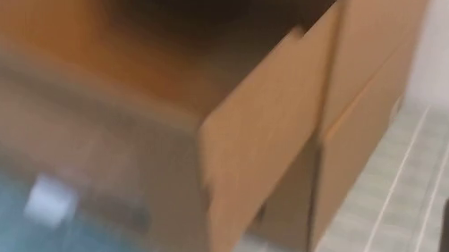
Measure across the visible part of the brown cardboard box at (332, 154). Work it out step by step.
Real size ≈ 24.7 cm
Opposite edges: (279, 244), (394, 52)
Size in the image = √((394 - 279)² + (244 - 52)²) = 224 px
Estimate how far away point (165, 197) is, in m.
0.327
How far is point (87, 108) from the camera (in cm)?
30.6
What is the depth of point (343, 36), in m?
0.403
